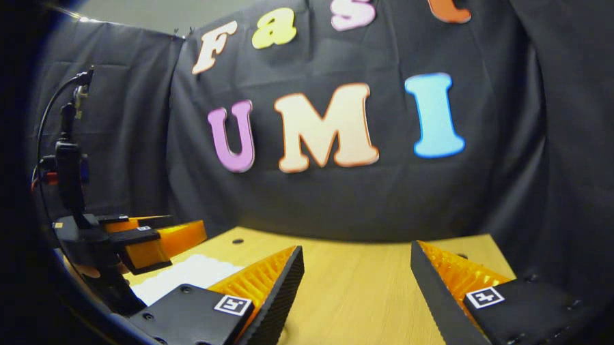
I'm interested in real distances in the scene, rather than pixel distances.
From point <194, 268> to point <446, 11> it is 147 centimeters.
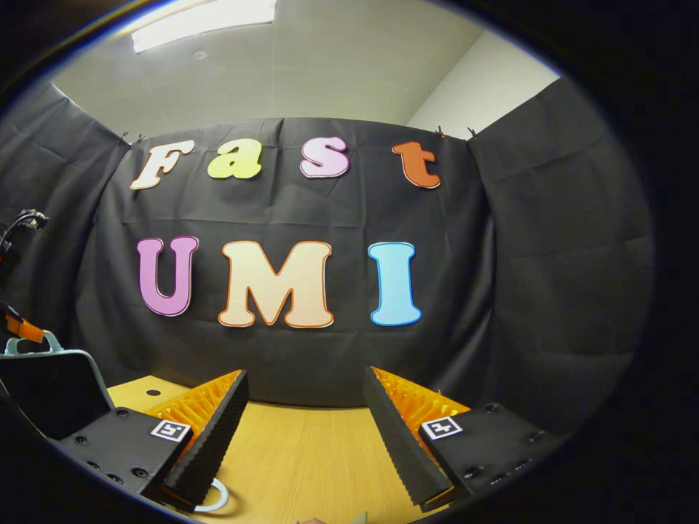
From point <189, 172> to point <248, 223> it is 41 centimeters.
